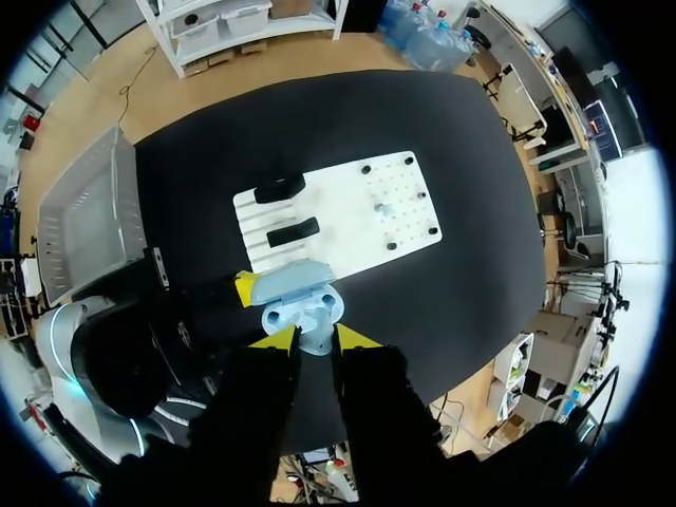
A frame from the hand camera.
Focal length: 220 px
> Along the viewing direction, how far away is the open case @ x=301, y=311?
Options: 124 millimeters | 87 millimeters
124 millimeters
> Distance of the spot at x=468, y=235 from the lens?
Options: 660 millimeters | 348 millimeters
348 millimeters
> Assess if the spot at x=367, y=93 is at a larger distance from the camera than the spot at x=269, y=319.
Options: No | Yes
Yes
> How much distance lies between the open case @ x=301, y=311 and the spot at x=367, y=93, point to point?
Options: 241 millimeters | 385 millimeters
385 millimeters
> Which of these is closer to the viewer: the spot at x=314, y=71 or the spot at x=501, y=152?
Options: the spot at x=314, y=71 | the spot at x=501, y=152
the spot at x=501, y=152
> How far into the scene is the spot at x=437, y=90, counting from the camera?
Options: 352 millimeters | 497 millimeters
352 millimeters
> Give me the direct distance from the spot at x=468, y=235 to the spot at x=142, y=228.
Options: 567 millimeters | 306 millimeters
567 millimeters
